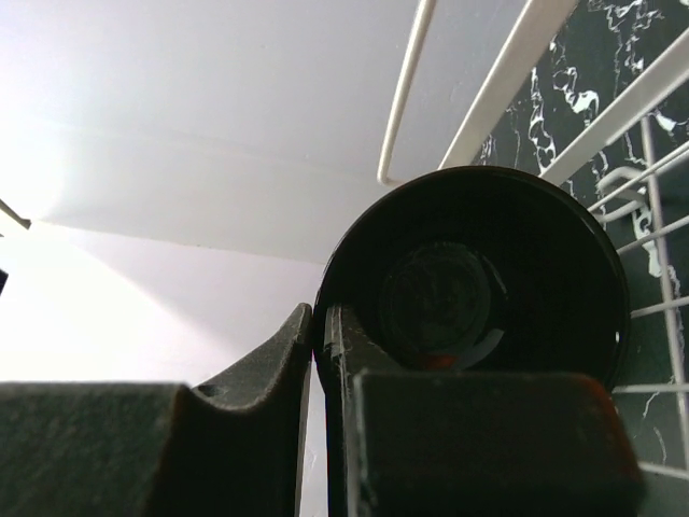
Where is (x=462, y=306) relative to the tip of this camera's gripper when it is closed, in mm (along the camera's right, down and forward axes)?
(60, 3, 40)

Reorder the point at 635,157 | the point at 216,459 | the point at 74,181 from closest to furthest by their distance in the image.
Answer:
the point at 216,459
the point at 635,157
the point at 74,181

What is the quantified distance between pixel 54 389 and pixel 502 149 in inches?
18.75

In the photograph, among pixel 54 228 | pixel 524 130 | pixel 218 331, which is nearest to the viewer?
pixel 524 130

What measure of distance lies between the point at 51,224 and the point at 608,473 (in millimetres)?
1341

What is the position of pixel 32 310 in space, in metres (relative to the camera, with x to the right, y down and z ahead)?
(-0.752, 0.116, 1.008)

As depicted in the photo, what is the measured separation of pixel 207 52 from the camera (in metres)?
0.542

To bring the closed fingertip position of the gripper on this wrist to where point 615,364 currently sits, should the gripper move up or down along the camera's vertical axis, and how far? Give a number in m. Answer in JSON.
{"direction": "down", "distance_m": 0.019}

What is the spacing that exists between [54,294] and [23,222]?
0.226 metres

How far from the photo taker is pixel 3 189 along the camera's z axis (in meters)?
0.969

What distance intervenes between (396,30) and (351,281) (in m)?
0.413

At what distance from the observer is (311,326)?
5.57 inches

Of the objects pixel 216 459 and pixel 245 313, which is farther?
pixel 245 313

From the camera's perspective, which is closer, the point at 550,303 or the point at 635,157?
the point at 550,303

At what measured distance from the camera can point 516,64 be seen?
6.17 inches

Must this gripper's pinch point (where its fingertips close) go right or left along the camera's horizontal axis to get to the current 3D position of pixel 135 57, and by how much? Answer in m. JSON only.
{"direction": "left", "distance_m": 0.275}

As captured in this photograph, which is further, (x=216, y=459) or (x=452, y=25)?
(x=452, y=25)

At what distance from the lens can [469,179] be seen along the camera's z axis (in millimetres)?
154

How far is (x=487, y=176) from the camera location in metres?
0.152

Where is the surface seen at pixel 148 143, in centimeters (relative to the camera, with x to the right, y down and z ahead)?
(-34.4, -20.7, 73.5)

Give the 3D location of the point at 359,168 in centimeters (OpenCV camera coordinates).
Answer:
(2.3, -15.7, 70.9)

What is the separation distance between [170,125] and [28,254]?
675 mm

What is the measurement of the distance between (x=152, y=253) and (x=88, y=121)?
1.433ft

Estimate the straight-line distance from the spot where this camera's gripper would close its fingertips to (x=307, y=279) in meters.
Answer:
0.925

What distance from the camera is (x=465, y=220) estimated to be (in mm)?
173

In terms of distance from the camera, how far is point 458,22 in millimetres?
451

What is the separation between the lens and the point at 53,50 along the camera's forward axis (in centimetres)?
57.1
